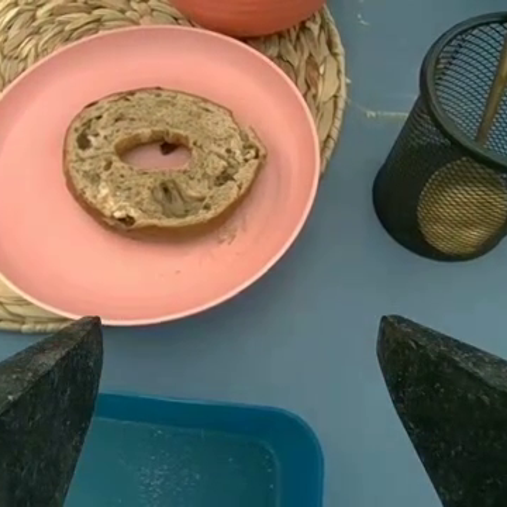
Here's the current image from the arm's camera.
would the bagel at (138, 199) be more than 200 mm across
No.

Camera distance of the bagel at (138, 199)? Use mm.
241 mm.

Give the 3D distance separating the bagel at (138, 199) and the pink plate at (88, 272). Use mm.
50 mm.

